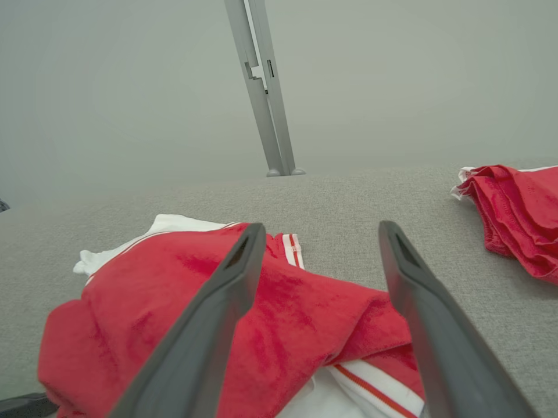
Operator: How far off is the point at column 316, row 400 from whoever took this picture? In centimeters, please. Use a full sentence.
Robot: Relative to the camera, the point at column 316, row 400 sits at a depth of 17.2 cm.
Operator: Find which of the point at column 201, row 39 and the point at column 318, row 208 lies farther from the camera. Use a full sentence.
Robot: Between the point at column 201, row 39 and the point at column 318, row 208, the greater distance from the camera belongs to the point at column 201, row 39.
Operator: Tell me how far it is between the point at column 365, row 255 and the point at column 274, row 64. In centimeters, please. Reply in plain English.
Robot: Straight-line distance, the point at column 365, row 255 to the point at column 274, row 64: 52.3 cm.
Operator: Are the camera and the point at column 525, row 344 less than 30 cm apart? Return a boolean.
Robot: True
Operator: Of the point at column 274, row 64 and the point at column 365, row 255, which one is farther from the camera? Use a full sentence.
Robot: Depth comparison of the point at column 365, row 255 and the point at column 274, row 64: the farther is the point at column 274, row 64.
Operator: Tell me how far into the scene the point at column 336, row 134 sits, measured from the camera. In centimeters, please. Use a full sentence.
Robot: Relative to the camera, the point at column 336, row 134 sits at a depth of 68.1 cm.
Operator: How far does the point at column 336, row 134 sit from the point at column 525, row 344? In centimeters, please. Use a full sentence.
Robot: The distance of the point at column 525, row 344 from the point at column 336, row 134 is about 58.3 cm.
